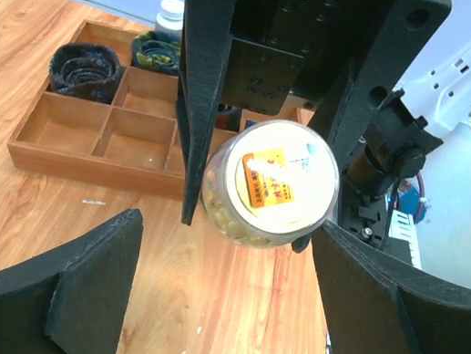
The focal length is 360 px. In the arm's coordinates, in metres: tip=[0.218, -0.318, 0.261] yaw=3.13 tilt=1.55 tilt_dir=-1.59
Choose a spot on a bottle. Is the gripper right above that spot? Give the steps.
Bottle: pixel (269, 182)
Where the gripper would land: (225, 220)
Offset right in the image ≈ 0.006 m
Offset up in the image ≈ -0.009 m (measured in the arm's xy plane; from this camera angle, the point appears above the landing spot)
Image right, in the arm's axes = (cos(yaw), sin(yaw)) = (cos(3.13), sin(3.13)) = (-1.000, 0.012)
Image up, in the arm's axes = (-sin(yaw), cos(yaw)) = (-0.012, -1.000)
Move = offset right × image right + offset up × image up = 0.006 × (-1.000, 0.012) + (-0.009) × (-0.012, -1.000) = (-0.006, 0.009) m
New position = tip + move = (0.218, -0.318) + (-0.006, 0.009) = (0.212, -0.309) m
Length of the move = √((-0.006)² + 0.009²) = 0.011 m
Lined up (within 0.02 m)? 0.011 < 0.02, so yes
